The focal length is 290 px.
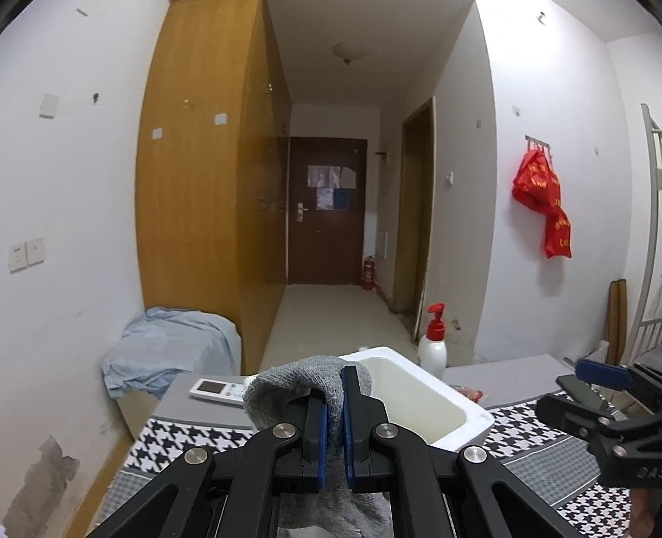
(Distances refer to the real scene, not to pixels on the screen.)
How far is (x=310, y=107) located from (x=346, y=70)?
1154 mm

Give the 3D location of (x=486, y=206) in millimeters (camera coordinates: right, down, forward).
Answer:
(813, -348, 1331)

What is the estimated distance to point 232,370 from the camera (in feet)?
4.179

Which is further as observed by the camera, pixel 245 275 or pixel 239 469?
pixel 245 275

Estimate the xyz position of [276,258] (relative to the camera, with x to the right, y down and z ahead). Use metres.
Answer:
(-0.541, -0.110, 2.816)

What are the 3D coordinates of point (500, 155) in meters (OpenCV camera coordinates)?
(0.849, -0.600, 1.188)

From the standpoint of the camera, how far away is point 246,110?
128.4cm

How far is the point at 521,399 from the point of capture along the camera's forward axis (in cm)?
42.7

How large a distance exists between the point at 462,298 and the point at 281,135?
7.959 feet

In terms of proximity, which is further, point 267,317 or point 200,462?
point 267,317

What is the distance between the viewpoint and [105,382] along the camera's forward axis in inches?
33.05

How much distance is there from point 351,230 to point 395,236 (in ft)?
3.405

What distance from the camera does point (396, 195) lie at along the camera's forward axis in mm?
2916

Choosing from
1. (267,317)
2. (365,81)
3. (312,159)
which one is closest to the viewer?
(267,317)

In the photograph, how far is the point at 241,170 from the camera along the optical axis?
1315 mm

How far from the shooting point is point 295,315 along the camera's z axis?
2832 millimetres

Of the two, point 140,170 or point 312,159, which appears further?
point 312,159

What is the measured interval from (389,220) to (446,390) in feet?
10.032

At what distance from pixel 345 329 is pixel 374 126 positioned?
9.139 feet

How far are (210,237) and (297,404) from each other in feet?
4.447

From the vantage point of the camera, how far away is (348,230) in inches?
152.34

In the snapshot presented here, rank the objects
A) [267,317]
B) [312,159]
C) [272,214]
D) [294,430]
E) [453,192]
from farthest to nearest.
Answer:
[312,159] → [272,214] → [267,317] → [453,192] → [294,430]

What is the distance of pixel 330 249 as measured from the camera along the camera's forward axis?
390.8 cm
